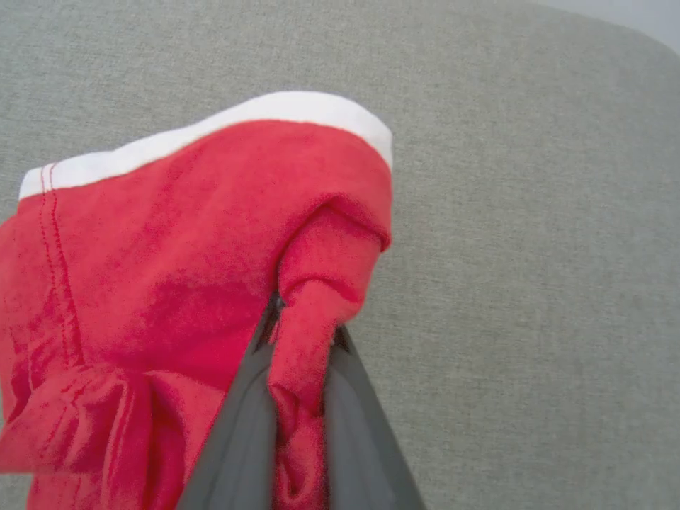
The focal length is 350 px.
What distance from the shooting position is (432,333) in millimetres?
179

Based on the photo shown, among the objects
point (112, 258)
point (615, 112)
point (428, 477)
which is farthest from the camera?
point (615, 112)

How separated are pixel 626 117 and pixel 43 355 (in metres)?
0.358

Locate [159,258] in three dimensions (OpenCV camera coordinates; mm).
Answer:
(-58, 1, 106)

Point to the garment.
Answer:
[169,269]

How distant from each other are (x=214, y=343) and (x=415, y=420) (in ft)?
0.345

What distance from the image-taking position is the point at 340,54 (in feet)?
0.742

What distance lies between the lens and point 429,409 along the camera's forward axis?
169 mm

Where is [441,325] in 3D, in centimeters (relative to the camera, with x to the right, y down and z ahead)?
(5.0, 3.5, 18.1)

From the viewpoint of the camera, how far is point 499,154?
222mm

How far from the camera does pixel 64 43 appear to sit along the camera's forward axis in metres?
0.195

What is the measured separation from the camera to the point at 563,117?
0.243 meters

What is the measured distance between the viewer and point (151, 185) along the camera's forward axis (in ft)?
0.369

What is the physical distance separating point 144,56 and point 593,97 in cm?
30.1

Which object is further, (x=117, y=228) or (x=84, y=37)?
(x=84, y=37)

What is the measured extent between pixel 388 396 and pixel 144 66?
231mm

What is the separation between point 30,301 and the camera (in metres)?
0.111

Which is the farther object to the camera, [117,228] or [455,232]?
[455,232]
